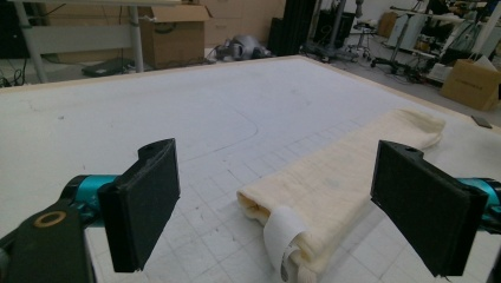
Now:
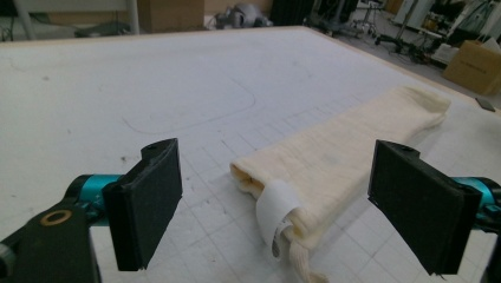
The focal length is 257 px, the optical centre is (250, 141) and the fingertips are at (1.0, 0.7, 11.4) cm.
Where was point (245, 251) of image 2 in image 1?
[255, 277]
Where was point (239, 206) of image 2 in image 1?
[247, 233]
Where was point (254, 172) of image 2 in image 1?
[260, 199]
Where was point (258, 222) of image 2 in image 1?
[266, 248]
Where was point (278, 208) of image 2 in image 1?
[285, 233]
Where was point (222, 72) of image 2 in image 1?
[225, 104]
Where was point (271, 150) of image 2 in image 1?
[275, 177]
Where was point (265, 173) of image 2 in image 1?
[270, 200]
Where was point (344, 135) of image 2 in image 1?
[344, 158]
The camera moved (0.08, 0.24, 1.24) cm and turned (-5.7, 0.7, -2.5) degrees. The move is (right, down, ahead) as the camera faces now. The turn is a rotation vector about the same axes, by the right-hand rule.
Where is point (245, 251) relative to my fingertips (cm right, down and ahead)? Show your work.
In image 1: (255, 277)
Lens distortion: small
Corrected for the turn = (255, 277) rotated by (5.7, -0.7, 2.5) degrees = (247, 246)
Parallax in y = 246 − 251 = -5 px, too small to triangulate
Depth by eye ≈ 15.5 cm
Right of the camera = (x − centre x) × depth / focal length = (245 − 250) × 15.5 / 257 = -0.3 cm
Down from the camera = (y − centre y) × depth / focal length = (251 − 141) × 15.5 / 257 = 6.6 cm
From the fingertips = (right, down, depth) − fingertips = (-0.3, 6.6, 15.5) − (1.0, 0.7, 11.4) = (-1.3, 5.9, 4.1) cm
If I closed now, would that point be between the fingertips? no
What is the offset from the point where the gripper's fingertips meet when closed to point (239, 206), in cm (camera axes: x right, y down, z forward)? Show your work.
In image 1: (247, 233)
Lens distortion: small
Corrected for the turn = (247, 233) rotated by (5.7, -0.7, 2.5) degrees = (241, 205)
Parallax in x = 241 − 239 = 2 px, too small to triangulate
Depth by eye ≈ 18.1 cm
Right of the camera = (x − centre x) × depth / focal length = (239 − 250) × 18.1 / 257 = -0.8 cm
Down from the camera = (y − centre y) × depth / focal length = (206 − 141) × 18.1 / 257 = 4.6 cm
From the fingertips = (right, down, depth) − fingertips = (-0.8, 4.6, 18.1) − (1.0, 0.7, 11.4) = (-1.8, 3.9, 6.7) cm
If I closed now, would that point be between the fingertips? no
